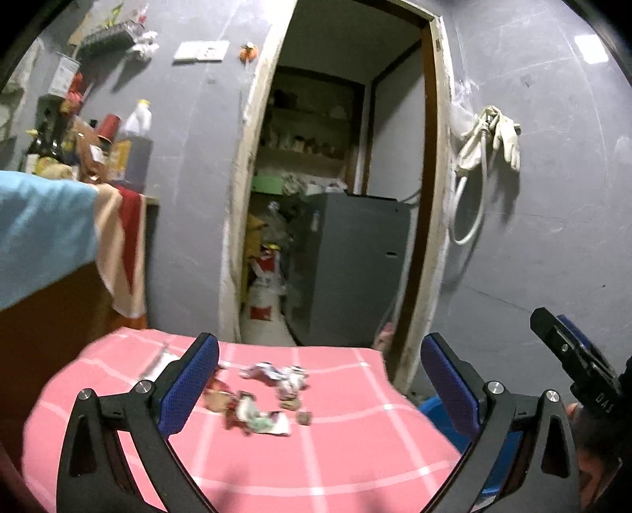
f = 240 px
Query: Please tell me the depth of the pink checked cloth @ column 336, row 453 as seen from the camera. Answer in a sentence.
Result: Its depth is about 19.2 cm.
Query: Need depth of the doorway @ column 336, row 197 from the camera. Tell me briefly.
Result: Looks like 104.8 cm.
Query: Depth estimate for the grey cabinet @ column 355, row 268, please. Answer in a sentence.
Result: That's 115.7 cm.
